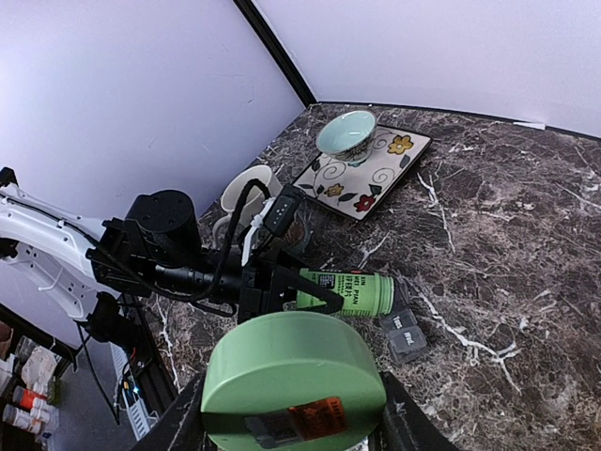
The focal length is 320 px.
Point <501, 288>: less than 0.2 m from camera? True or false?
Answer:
False.
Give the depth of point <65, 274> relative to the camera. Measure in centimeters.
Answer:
Looks like 45.6 cm.
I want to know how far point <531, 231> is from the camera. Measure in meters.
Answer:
Roughly 0.328 m.
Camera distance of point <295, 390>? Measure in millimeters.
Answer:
It's roughly 67 mm from the lens.
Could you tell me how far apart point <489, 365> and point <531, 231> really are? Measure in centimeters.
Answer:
It comes to 17.8 cm.
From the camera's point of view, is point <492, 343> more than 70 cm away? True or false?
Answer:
False.
